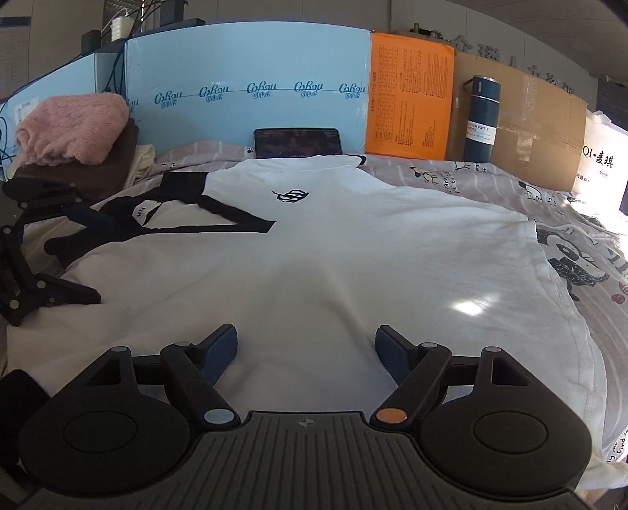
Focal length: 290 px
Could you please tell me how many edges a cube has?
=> A cube has 12 edges.
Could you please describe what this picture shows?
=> A black two-fingered gripper is positioned over a white shirt with black trim laid out on patterned fabric, with boxes, a dark bottle and a folded pink cloth behind it.
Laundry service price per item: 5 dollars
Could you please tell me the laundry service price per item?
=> The laundry service price is 5 dollars per item.
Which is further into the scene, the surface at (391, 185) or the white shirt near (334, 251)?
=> surface at (391, 185)
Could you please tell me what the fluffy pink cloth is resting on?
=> The fluffy pink cloth is resting on a dark brown folded item.
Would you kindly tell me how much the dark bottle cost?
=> I'm sorry, but the photo doesn't show what the bottle cost.
